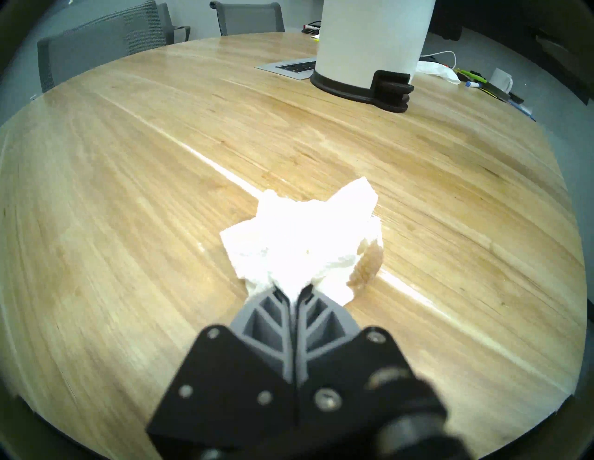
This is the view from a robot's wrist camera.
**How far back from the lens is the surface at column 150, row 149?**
20.1 cm

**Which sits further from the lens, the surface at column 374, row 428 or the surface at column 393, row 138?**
the surface at column 393, row 138

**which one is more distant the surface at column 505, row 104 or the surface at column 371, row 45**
the surface at column 505, row 104

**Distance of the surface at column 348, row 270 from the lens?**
11.9 cm

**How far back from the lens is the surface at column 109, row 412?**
7.4 cm

